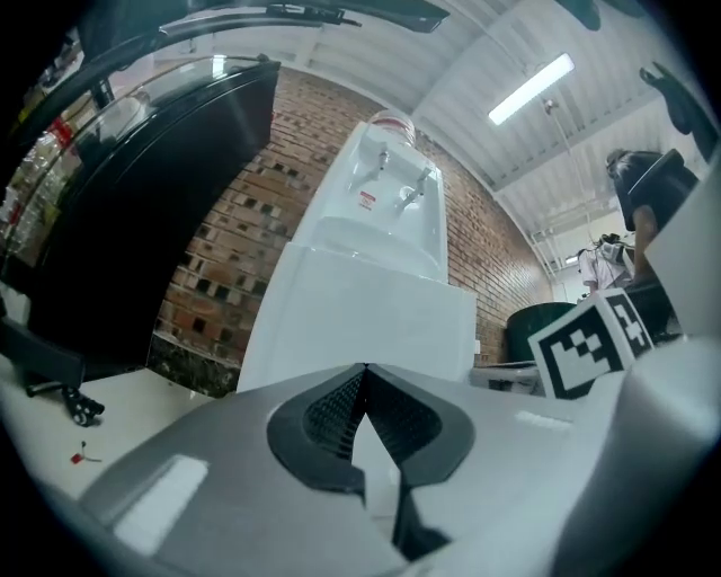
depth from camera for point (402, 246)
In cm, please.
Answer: 25.0cm
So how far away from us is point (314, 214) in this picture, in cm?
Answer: 23.2cm
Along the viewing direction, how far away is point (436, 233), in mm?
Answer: 357mm
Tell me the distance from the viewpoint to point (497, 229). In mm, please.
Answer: 1608mm
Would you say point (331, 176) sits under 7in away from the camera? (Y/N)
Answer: N
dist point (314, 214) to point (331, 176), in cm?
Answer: 9.2cm
